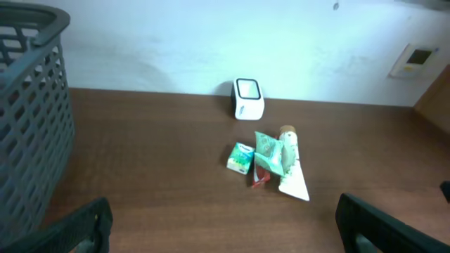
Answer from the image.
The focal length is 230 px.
The real width of the small green-and-white box at 240,160 is roughly 5.2 cm.
Measured from the camera, the teal packet at 269,146 is 55.3 cm away.
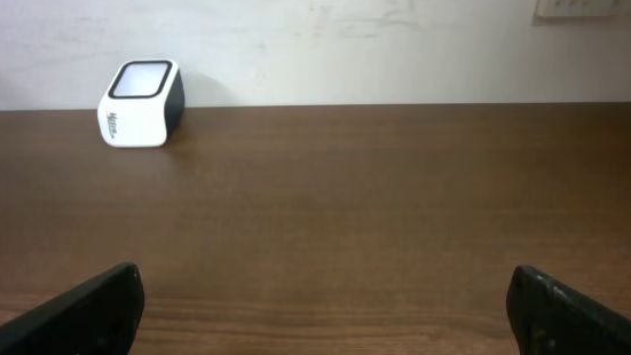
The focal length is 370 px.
The real width of the white barcode scanner at 141,103 is roughly 11.5 cm.
Measured from the camera, the white barcode scanner at 141,103 is 49.2 cm away.
